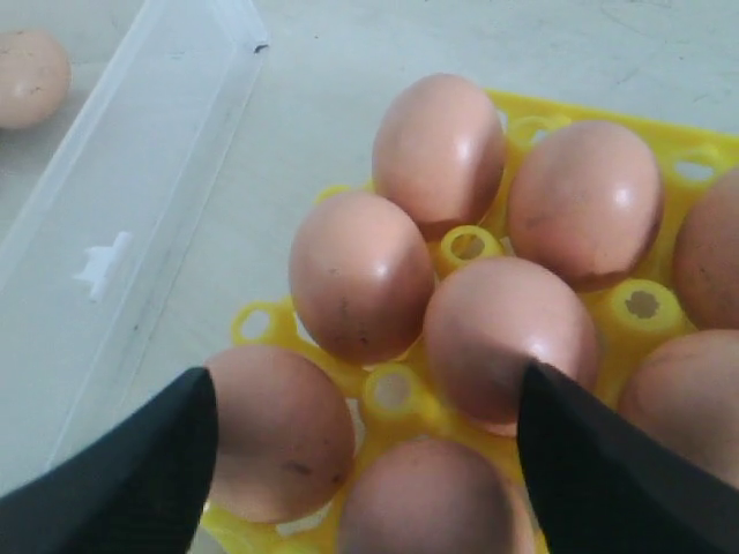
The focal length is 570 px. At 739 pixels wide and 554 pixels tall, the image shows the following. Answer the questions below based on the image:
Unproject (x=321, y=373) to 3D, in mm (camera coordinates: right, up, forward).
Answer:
(-11, -30, 142)

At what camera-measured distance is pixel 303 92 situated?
30.1 centimetres

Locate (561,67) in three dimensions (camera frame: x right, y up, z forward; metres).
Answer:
(0.091, 0.087, 0.268)

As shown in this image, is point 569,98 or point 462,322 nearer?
point 462,322

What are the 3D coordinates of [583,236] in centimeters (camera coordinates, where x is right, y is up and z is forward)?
(5.8, 0.5, 15.2)

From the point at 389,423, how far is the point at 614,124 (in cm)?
10.1

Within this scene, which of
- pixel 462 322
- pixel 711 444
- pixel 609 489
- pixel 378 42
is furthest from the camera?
pixel 378 42

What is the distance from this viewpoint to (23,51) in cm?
29.6

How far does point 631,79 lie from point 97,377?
0.259m

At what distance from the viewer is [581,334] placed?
13.3cm

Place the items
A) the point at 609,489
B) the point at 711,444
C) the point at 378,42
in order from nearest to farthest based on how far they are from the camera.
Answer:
1. the point at 609,489
2. the point at 711,444
3. the point at 378,42

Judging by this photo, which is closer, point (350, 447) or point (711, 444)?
point (711, 444)

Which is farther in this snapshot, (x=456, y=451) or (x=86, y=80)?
(x=86, y=80)

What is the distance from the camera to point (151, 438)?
8.7 cm

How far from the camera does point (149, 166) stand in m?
0.245

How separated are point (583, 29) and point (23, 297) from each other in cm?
26.6

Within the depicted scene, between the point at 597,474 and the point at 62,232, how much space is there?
0.186 metres

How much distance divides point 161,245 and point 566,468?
207 mm

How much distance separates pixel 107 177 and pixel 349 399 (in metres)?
0.134

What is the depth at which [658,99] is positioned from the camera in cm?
24.5

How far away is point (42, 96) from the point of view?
301mm

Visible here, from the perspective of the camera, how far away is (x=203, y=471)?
0.369ft

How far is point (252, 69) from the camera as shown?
1.053ft
